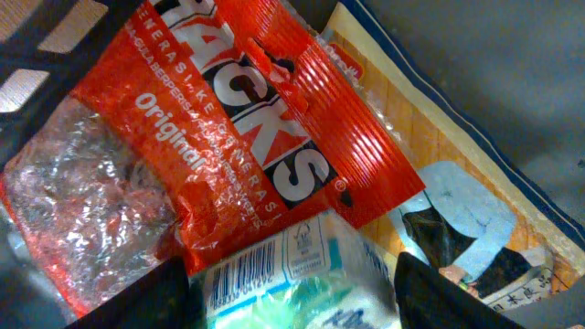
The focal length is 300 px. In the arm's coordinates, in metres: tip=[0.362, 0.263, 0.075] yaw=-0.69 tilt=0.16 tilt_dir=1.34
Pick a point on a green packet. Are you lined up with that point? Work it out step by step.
Green packet: at (307, 280)
Spot straight below the gripper: (290, 270)
Gap right in the image ≈ 0.005 m
Gap up in the image ≈ 0.012 m (measured parallel to the ground, though from here the point appears below the landing spot)
Image right, in the arm's axes = (cos(yaw), sin(yaw)) = (cos(-0.69), sin(-0.69)) = (0.771, -0.637)
Image up, in the arm's axes = (-sin(yaw), cos(yaw)) = (0.637, 0.771)
Move = gap right × image right + gap up × image up = 0.005 × (0.771, -0.637) + 0.012 × (0.637, 0.771) = (0.011, 0.006) m
Goal = tip + move = (0.362, 0.263) + (0.011, 0.006) = (0.373, 0.269) m
Distance to move = √(0.011² + 0.006²) = 0.013 m
Lined up (within 0.02 m)? 0.013 < 0.02, so yes
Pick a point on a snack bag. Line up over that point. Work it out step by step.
Snack bag: at (214, 137)
Spot straight below the gripper: (290, 270)
Gap right in the image ≈ -0.027 m
Gap up in the image ≈ 0.039 m
Image right, in the arm's axes = (cos(yaw), sin(yaw)) = (cos(-0.69), sin(-0.69)) = (0.771, -0.637)
Image up, in the arm's axes = (-sin(yaw), cos(yaw)) = (0.637, 0.771)
Move = gap right × image right + gap up × image up = -0.027 × (0.771, -0.637) + 0.039 × (0.637, 0.771) = (0.004, 0.047) m
Goal = tip + move = (0.362, 0.263) + (0.004, 0.047) = (0.366, 0.310) m
Distance to move = √(0.004² + 0.047²) = 0.047 m
Lined up before the move (within 0.02 m)? 0.047 ≥ 0.02, so no
